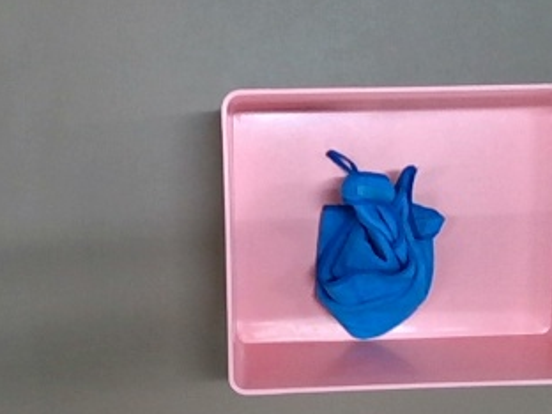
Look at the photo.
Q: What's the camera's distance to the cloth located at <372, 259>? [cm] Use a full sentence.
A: In this image, the depth of the cloth located at <372, 259> is roughly 60.0 cm.
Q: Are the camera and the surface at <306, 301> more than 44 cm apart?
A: Yep.
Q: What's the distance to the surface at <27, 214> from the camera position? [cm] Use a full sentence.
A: From the lens, the surface at <27, 214> is about 61.0 cm away.
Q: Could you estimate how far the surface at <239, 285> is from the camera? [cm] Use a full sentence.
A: Along the camera's viewing axis, the surface at <239, 285> is 63.6 cm out.
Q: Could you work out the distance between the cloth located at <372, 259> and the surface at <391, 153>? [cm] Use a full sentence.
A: The Euclidean distance from the cloth located at <372, 259> to the surface at <391, 153> measures 10.3 cm.
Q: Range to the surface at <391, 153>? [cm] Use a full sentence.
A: Relative to the camera, the surface at <391, 153> sits at a depth of 63.5 cm.
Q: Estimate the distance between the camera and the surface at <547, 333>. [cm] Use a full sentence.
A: The depth of the surface at <547, 333> is 66.6 cm.
